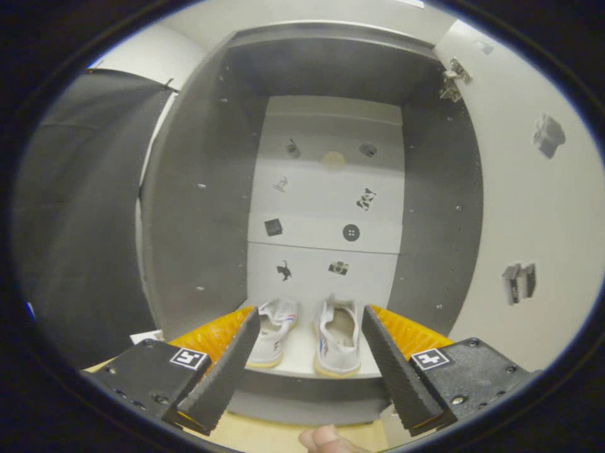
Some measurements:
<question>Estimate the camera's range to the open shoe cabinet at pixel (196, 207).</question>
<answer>0.253 m.</answer>
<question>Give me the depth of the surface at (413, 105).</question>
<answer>0.343 m.</answer>
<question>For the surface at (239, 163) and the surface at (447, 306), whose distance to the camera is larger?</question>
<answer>The surface at (239, 163).</answer>
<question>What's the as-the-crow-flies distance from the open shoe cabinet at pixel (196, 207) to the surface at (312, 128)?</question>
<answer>0.365 m.</answer>
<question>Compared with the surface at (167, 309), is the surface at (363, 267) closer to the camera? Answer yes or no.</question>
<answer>No.</answer>
